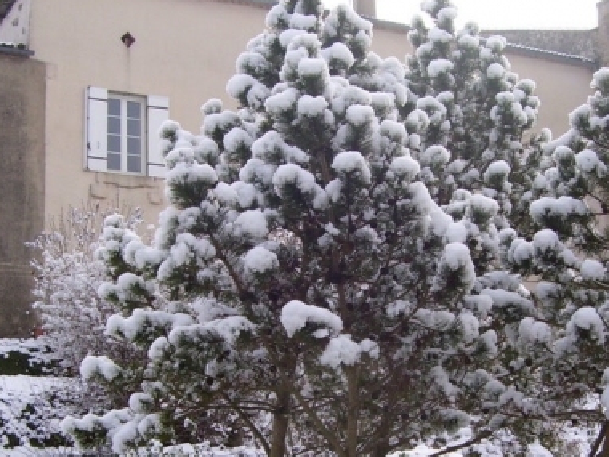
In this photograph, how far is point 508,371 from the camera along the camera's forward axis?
559 centimetres

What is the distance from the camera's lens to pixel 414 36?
697 centimetres

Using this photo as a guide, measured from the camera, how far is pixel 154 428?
5330mm

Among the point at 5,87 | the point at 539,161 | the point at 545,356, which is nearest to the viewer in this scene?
the point at 545,356

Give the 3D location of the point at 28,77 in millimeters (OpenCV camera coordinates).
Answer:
(-4488, -2434, 17602)

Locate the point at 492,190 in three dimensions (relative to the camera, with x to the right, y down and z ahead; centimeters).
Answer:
(110, -22, 620)

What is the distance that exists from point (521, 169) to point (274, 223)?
1.96 meters

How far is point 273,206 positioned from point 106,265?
43.8 inches

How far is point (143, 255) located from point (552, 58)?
17480 mm

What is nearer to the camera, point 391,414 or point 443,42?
point 391,414

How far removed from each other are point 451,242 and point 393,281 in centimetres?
40

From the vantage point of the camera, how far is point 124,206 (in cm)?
1747

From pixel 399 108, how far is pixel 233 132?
1100 mm

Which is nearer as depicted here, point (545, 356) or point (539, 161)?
point (545, 356)

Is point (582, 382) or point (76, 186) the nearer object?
point (582, 382)

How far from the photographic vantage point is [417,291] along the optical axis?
201 inches

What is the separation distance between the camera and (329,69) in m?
5.55

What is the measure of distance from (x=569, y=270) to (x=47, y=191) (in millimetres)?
13391

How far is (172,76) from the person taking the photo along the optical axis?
1854 cm

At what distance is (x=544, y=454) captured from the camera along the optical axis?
941cm

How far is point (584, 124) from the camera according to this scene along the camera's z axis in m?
5.18

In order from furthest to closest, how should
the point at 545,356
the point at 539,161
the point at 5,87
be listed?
the point at 5,87 > the point at 539,161 > the point at 545,356

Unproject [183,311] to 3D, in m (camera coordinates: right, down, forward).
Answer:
(-0.67, 0.46, 5.87)
